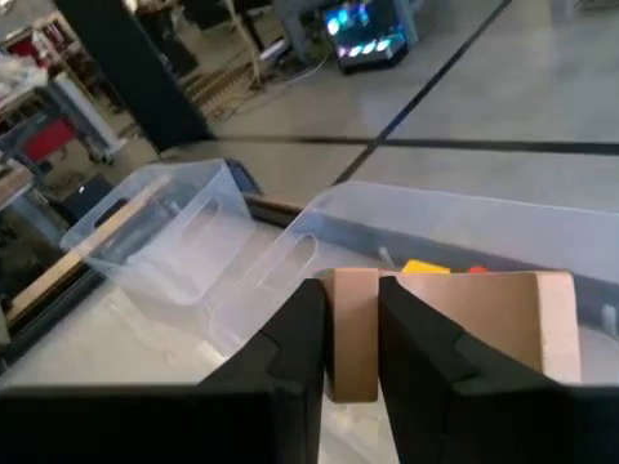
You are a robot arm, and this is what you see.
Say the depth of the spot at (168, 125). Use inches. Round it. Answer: Approx. 143in.
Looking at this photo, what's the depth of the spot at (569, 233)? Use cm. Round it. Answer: Approx. 21cm.
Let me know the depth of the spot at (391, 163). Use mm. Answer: Approx. 1993mm.
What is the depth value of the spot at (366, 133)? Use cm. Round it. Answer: Approx. 232cm.
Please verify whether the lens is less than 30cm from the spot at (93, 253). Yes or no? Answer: No.
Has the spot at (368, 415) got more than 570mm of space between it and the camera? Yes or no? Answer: No.
